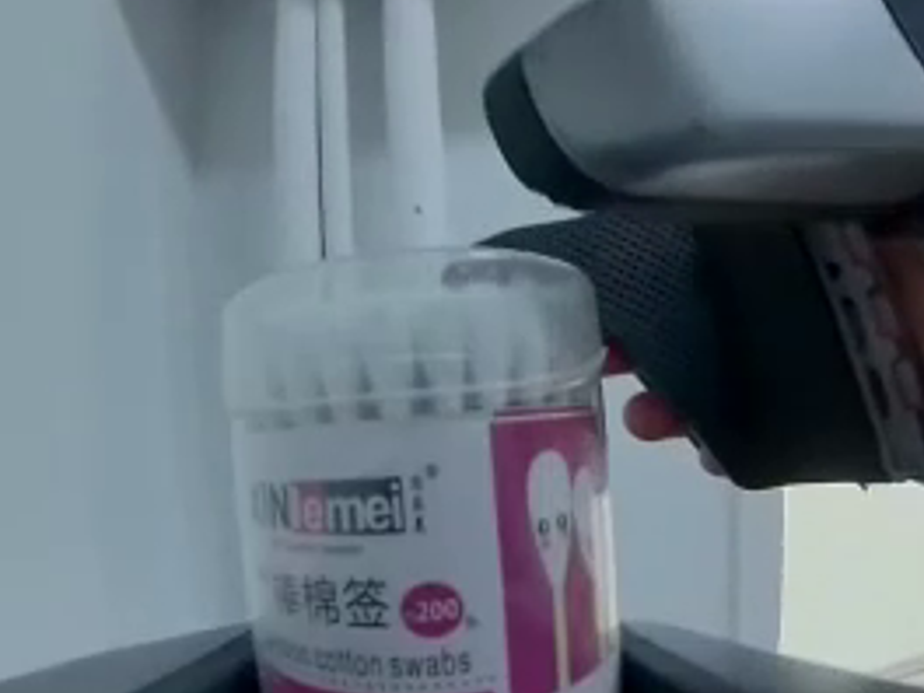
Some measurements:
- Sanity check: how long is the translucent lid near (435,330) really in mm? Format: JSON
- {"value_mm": 51}
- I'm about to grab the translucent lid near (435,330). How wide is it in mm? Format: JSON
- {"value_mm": 20}
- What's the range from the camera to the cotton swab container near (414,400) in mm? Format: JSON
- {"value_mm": 60}
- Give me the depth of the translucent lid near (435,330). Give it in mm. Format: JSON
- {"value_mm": 61}
